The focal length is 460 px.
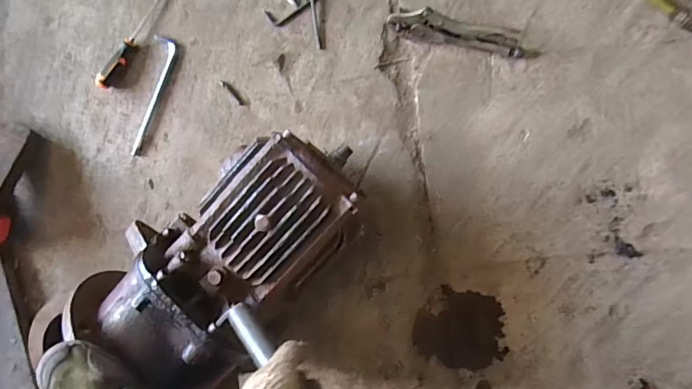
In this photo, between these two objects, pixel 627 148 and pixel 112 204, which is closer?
pixel 627 148

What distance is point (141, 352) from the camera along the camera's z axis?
0.601 metres

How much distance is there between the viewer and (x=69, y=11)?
0.846 m

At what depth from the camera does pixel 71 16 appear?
0.848 m

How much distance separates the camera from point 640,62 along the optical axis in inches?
30.54

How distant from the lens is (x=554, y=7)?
780 mm

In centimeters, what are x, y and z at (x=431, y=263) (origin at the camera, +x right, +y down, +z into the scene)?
(14.7, 12.0, 81.7)

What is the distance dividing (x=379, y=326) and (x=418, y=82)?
43.6cm

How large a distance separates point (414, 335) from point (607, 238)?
359mm

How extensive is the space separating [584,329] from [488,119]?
0.390 metres

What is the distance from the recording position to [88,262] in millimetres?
891

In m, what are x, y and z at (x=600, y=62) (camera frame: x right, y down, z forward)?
(0.408, -0.213, 0.779)

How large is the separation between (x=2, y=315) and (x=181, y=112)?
55.6 centimetres

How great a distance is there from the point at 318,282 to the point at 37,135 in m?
0.605

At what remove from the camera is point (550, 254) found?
81.0cm

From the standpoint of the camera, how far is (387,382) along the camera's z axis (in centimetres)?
84.3

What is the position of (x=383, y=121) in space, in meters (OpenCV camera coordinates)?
(0.064, -0.127, 0.814)

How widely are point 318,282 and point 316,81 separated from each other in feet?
1.193

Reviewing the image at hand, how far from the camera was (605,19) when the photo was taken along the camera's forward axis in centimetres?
77.5
